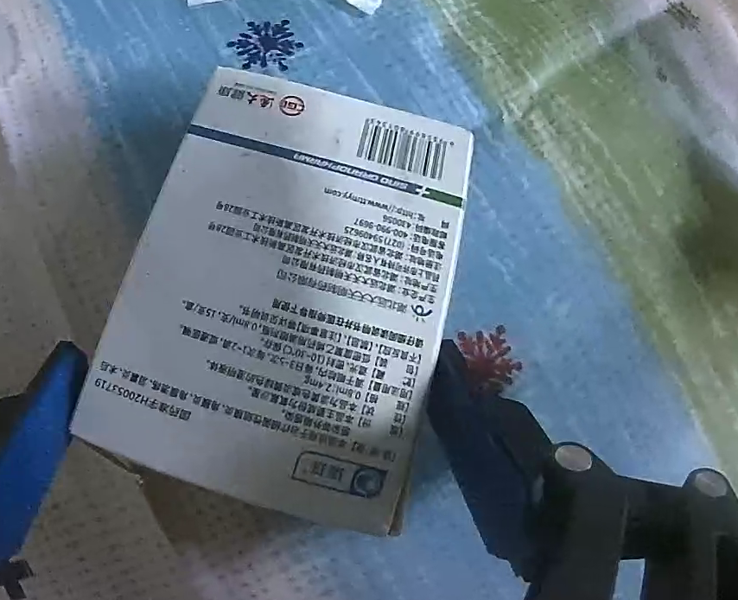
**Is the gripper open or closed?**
Open, around a box

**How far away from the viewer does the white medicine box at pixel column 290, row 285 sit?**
0.111 m

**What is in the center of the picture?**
It is a white medicine box printed with Chinese text and a barcode.

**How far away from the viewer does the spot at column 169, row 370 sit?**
0.102 m

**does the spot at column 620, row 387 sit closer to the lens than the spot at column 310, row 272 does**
No

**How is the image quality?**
Somewhat soft and grainy, with dim lighting

